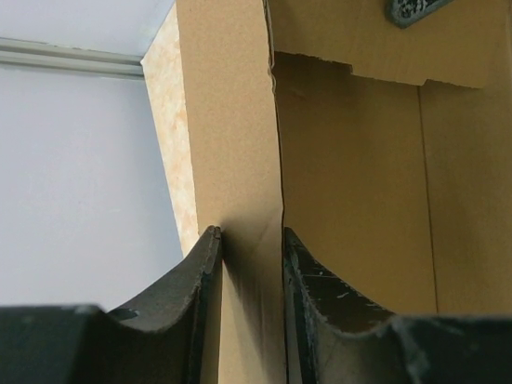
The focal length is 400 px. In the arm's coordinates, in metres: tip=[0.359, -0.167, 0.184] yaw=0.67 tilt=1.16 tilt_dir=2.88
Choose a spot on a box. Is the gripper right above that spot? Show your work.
Box: pixel (431, 141)
Going straight down, the gripper lands at: (474, 210)
Gap right in the picture ≈ -0.028 m
Gap up in the picture ≈ 0.044 m
Picture right, in the arm's axes = (cos(yaw), sin(yaw)) = (cos(0.67), sin(0.67)) = (0.784, 0.621)
Picture up, in the arm's axes = (-sin(yaw), cos(yaw)) = (-0.621, 0.784)
Move = gap right * picture right + gap up * picture up = -0.028 * (0.784, 0.621) + 0.044 * (-0.621, 0.784) = (-0.049, 0.017) m
New position = tip + move = (0.359, -0.167) + (-0.049, 0.017) = (0.310, -0.150) m
Distance to move = sqrt((-0.049)^2 + 0.017^2) = 0.052 m
Lined up (within 0.02 m)? 0.052 >= 0.02, so no
